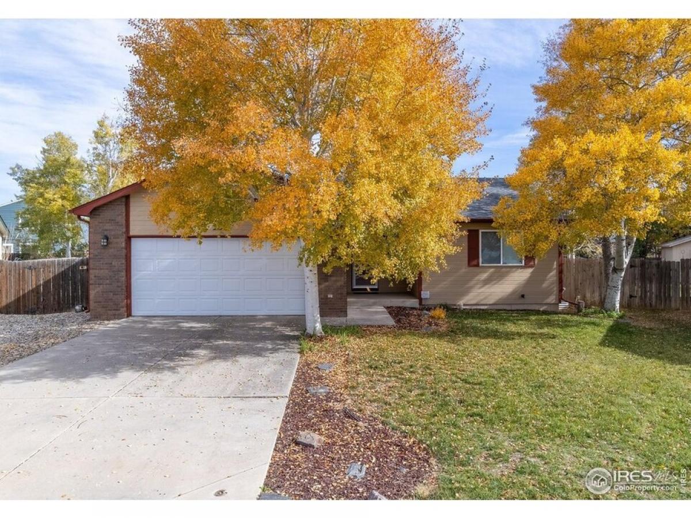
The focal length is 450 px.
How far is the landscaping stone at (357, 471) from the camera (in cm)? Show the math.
Edge pixels: (346, 471), (365, 471)
Actual span ≈ 15.7 cm
Span in pixels = 365 - 346 = 19 px
Depth = focal length · actual span / span in pixels = 450 · 15.7 / 19 = 371.8 cm
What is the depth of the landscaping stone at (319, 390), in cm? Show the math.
Edge pixels: (307, 391), (329, 390)
Actual span ≈ 28.3 cm
Span in pixels = √((329 - 307)² + (391 - 390)²) = 22 px
Depth = focal length · actual span / span in pixels = 450 · 28.3 / 22 = 578.9 cm
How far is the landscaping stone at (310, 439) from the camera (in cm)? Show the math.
Edge pixels: (296, 436), (322, 442)
Actual span ≈ 25.5 cm
Span in pixels = √((322 - 296)² + (442 - 436)²) = 27 px
Depth = focal length · actual span / span in pixels = 450 · 25.5 / 27 = 425.0 cm
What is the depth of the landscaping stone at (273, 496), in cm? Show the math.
Edge pixels: (257, 498), (291, 498)
Actual span ≈ 24.7 cm
Span in pixels = 291 - 257 = 34 px
Depth = focal length · actual span / span in pixels = 450 · 24.7 / 34 = 326.9 cm
